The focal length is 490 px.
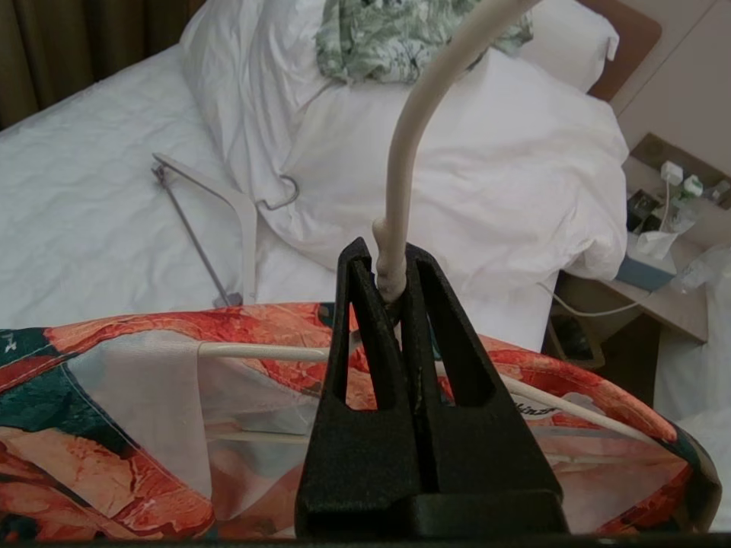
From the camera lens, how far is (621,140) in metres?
1.166

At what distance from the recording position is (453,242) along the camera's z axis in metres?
0.978

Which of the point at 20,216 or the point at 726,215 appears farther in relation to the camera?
the point at 726,215

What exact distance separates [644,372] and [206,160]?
1.460 meters

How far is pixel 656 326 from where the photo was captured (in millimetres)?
1658

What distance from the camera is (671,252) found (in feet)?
4.986

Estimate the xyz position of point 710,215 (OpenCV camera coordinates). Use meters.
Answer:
(1.127, -0.191, 1.625)

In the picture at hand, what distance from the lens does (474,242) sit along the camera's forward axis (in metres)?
0.990

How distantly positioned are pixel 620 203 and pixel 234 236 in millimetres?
893

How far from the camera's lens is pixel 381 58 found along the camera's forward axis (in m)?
0.866

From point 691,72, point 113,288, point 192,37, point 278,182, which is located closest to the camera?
point 113,288

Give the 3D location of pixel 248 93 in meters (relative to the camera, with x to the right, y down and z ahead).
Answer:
(-0.250, -0.385, 1.040)

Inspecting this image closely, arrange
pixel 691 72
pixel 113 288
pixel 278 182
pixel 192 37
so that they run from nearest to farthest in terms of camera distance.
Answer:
pixel 113 288 → pixel 278 182 → pixel 192 37 → pixel 691 72

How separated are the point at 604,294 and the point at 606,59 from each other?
2.123ft

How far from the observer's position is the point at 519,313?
1.130 m

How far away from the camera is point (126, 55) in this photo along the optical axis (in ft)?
5.995

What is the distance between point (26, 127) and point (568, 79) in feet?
4.242

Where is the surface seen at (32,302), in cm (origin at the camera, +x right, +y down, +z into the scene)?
(-54.6, 4.7, 78.5)

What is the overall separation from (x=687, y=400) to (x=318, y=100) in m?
1.238

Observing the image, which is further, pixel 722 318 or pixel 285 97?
pixel 722 318

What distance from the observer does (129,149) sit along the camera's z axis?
105.1 cm

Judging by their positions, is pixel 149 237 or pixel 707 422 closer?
pixel 149 237

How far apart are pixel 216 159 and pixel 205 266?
0.298 meters
